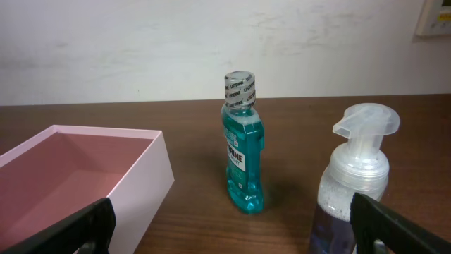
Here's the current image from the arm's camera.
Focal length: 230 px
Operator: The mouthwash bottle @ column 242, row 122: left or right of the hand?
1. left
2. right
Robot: 2
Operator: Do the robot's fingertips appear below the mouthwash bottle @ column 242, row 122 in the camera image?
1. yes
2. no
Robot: 1
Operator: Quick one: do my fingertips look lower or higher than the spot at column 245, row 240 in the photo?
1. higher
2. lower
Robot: 1
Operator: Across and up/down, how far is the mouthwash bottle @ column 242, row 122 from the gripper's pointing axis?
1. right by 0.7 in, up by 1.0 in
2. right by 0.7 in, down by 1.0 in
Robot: 2
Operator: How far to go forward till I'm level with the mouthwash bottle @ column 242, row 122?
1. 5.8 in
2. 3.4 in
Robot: 1
